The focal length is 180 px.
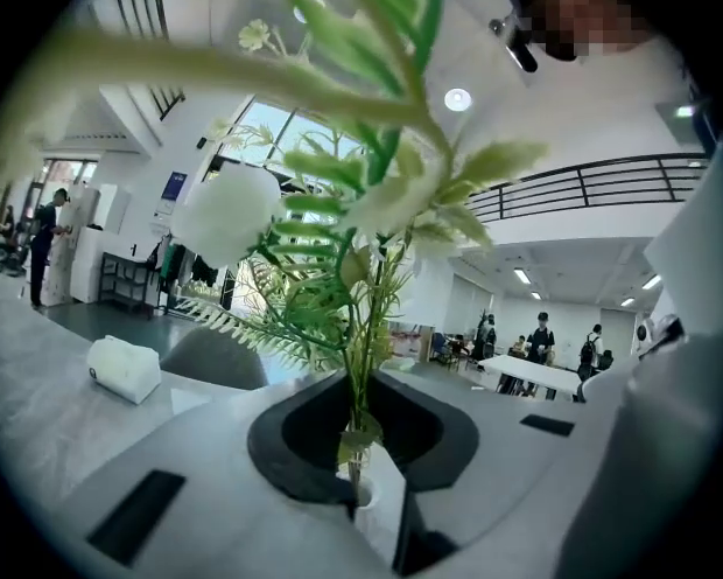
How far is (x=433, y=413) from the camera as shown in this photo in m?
0.096

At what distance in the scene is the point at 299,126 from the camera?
2.721 metres

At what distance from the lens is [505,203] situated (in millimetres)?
2659

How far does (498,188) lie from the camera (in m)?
2.747

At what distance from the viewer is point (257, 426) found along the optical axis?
0.304ft

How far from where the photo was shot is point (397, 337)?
3061 millimetres

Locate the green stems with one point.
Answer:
[358, 440]
